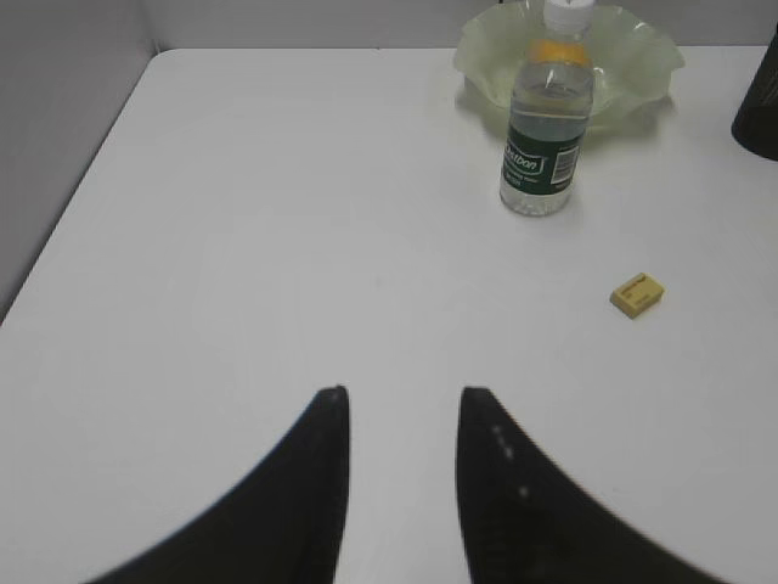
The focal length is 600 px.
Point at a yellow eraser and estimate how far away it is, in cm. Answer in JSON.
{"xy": [641, 292], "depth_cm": 43.1}
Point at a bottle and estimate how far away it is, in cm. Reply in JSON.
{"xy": [552, 97], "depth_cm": 42.7}
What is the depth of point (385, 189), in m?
0.528
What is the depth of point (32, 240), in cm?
47.4
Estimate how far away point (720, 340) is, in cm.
41.5
